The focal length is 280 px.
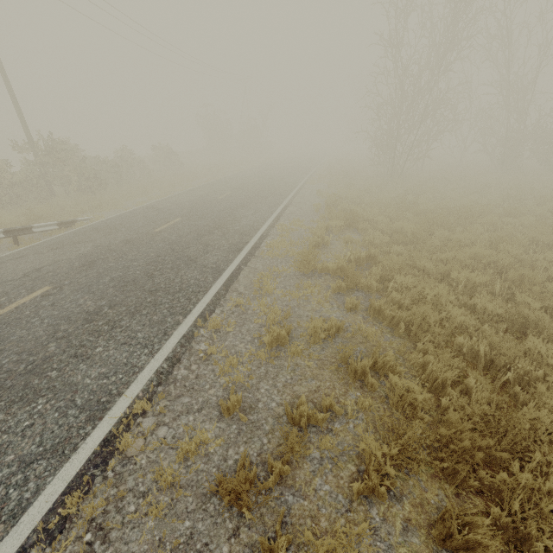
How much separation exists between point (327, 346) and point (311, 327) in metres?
0.45

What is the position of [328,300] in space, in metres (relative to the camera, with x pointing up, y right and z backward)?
(-0.51, 1.13, -5.96)

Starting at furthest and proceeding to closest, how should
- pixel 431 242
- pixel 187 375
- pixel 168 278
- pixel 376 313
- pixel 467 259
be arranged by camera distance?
pixel 431 242 > pixel 467 259 > pixel 168 278 > pixel 376 313 > pixel 187 375

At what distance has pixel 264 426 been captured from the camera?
340 centimetres

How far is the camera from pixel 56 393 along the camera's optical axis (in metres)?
3.65

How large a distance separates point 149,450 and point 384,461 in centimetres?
258

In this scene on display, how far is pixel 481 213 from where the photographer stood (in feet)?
36.8

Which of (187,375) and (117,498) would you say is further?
(187,375)

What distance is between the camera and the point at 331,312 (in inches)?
219

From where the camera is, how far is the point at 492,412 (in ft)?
9.91

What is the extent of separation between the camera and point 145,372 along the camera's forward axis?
4.01 metres

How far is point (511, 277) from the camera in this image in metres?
6.04

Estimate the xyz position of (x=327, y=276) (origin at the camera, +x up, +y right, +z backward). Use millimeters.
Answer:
(-11, 1269, -6941)

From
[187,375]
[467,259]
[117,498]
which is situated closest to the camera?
[117,498]

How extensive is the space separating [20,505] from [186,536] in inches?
62.7

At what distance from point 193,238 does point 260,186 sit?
10478mm

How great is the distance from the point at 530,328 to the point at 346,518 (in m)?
4.45

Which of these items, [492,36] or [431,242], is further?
[492,36]

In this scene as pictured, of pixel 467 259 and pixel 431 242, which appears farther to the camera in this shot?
pixel 431 242

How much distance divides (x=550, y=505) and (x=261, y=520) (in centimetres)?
246

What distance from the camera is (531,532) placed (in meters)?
2.39

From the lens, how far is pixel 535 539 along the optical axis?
2330mm

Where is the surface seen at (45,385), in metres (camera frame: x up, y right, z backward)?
(-1.48, -3.14, -3.76)
